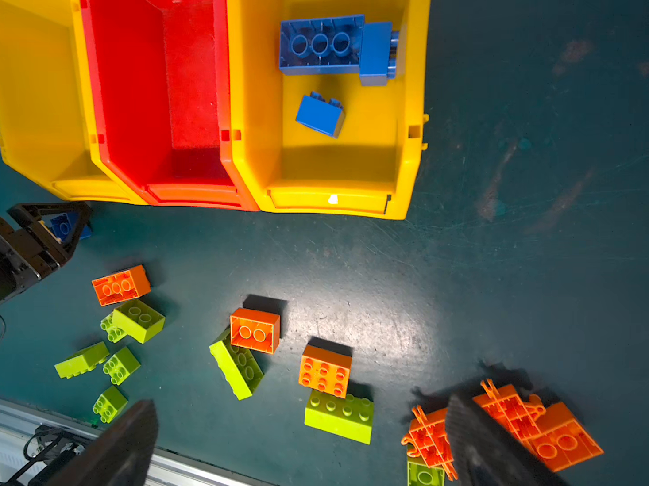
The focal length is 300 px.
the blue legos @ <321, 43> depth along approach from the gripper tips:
20.6 centimeters
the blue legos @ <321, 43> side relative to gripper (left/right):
Right
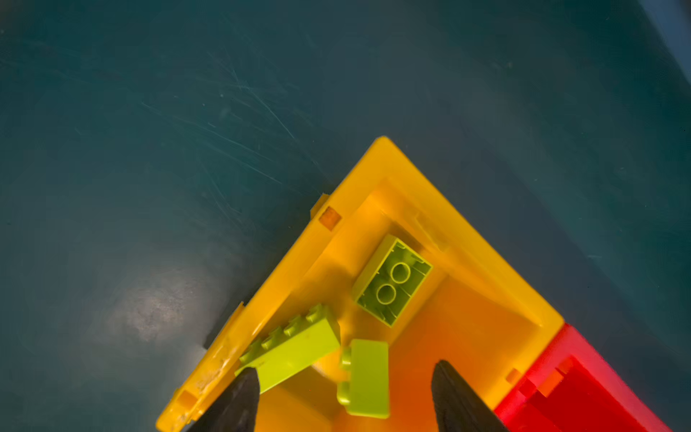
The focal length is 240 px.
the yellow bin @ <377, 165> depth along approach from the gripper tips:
3.3 centimeters
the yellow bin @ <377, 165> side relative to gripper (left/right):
Right
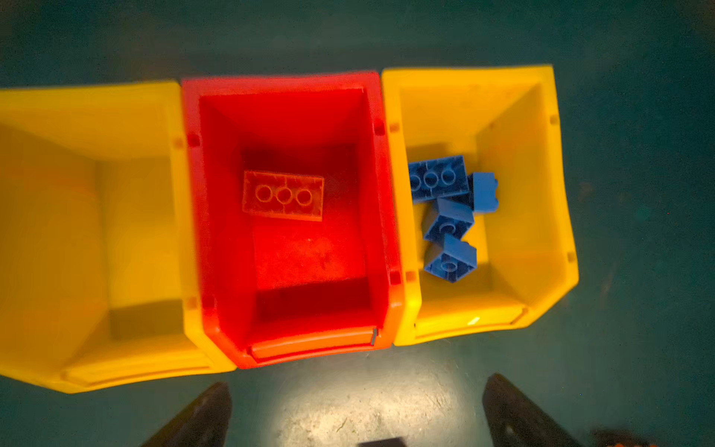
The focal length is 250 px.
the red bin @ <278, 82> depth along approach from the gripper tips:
11.0 centimeters
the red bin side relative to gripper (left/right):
Left
